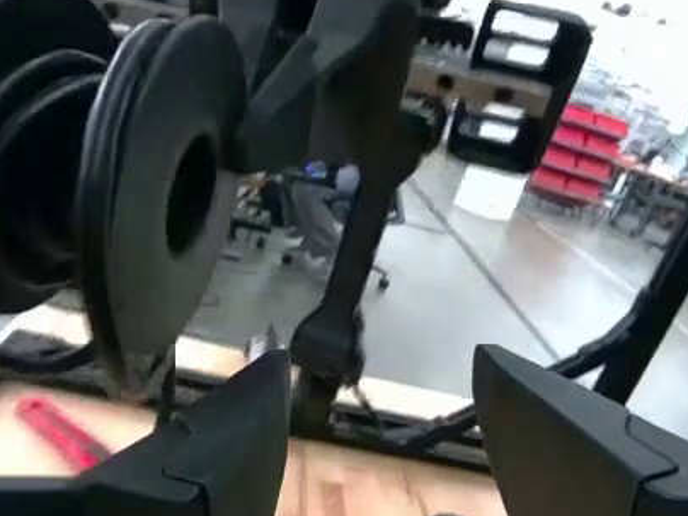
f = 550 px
Depth order question: does the spot at pixel (513, 496) come after the spot at pixel (538, 321) going away from the camera?
no
Is the spot at pixel (177, 234) in excess of 20cm from the lens?
no
Which of the spot at pixel (368, 74) and the spot at pixel (259, 208) is at the front, depth-wise? Tell me briefly.
The spot at pixel (368, 74), I think.
How far does the spot at pixel (263, 305) lie from the point of view of this shot? Tell me briefly.
271.9cm, roughly.
